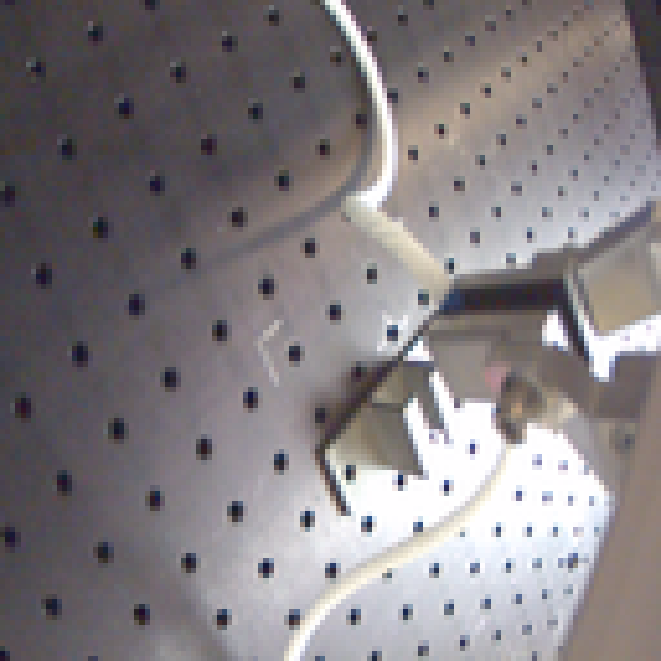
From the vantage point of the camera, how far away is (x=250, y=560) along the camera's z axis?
21.4 centimetres

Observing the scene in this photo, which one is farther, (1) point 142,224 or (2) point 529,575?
(2) point 529,575

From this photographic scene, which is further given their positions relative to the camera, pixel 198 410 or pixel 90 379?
pixel 198 410

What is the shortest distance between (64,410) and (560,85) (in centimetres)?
35.1

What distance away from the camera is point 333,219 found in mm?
237

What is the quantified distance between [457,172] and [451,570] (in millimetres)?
165

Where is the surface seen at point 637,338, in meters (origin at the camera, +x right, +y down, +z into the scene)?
(0.264, 0.002, 0.425)

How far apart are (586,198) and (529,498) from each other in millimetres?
174

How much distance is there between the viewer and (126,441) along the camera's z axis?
18.5cm

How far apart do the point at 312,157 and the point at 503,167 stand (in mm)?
138

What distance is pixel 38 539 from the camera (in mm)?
165

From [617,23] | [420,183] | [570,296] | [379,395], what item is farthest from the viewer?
[617,23]

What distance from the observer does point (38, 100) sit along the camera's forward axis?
0.535ft

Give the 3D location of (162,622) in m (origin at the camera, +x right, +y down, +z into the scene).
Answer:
(-0.067, 0.084, 0.192)

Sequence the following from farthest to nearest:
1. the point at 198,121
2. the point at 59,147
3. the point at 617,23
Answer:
1. the point at 617,23
2. the point at 198,121
3. the point at 59,147

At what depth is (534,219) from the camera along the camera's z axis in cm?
33.0

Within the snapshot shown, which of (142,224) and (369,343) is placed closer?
(142,224)

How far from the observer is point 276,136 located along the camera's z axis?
22.0cm

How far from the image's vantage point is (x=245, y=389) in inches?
8.39

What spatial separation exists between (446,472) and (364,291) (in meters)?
0.091

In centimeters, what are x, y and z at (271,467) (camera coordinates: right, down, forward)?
(-2.6, 4.1, 22.0)

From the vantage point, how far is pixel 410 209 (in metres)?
0.265
